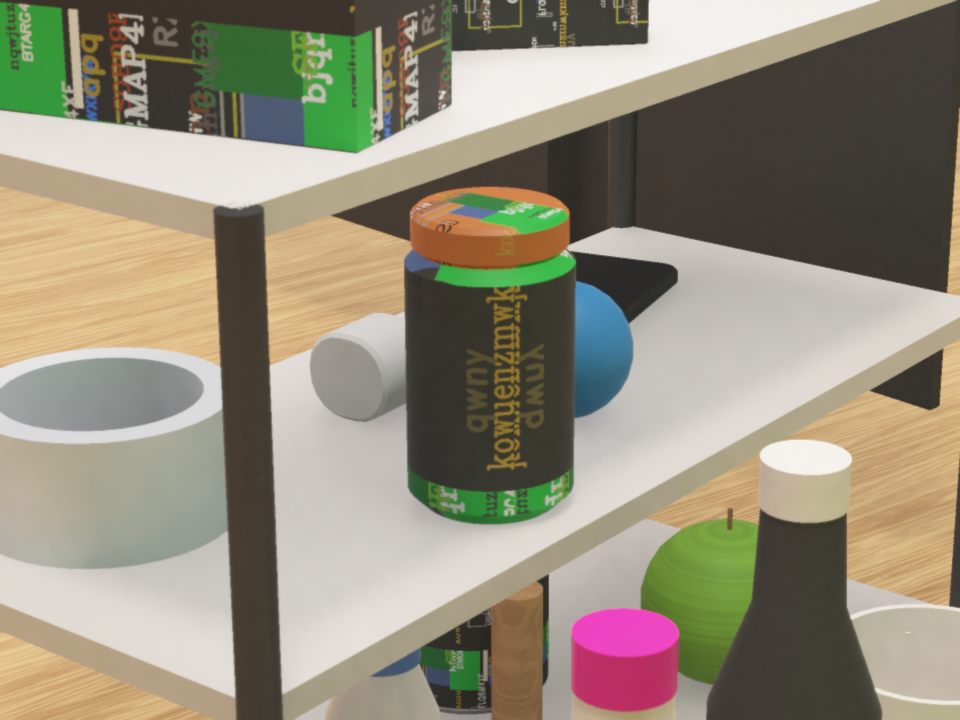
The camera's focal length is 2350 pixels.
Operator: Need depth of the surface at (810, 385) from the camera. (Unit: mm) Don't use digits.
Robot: One thousand millimetres
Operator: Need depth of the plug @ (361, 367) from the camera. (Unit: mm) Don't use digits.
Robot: Nine hundred fifty-one millimetres
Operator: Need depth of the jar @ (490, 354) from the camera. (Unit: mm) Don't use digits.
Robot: Eight hundred thirty-six millimetres
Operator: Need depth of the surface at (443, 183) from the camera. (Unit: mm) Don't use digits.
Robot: One thousand four hundred fifty-seven millimetres
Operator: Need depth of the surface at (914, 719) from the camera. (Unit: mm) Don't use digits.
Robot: Nine hundred twenty-seven millimetres
